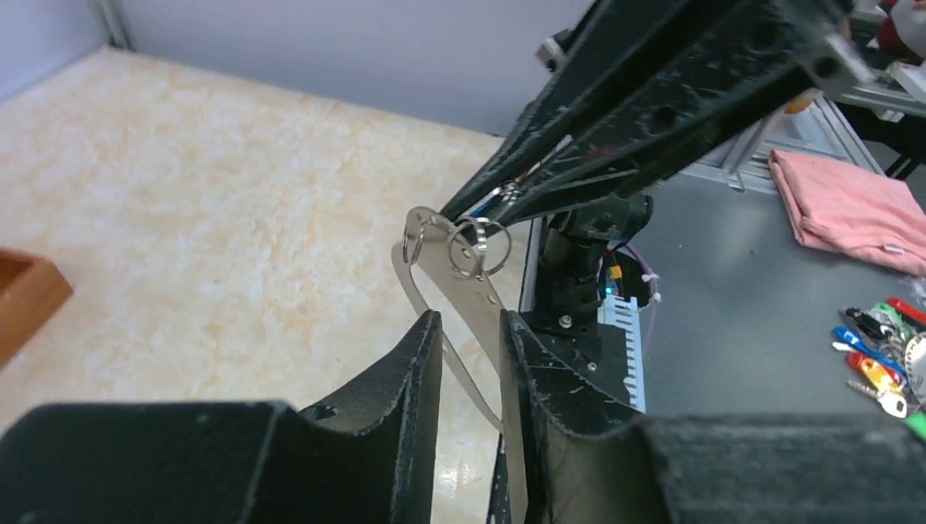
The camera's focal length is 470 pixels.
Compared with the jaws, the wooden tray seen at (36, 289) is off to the left.
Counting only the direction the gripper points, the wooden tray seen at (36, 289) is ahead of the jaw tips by 0.156 m.
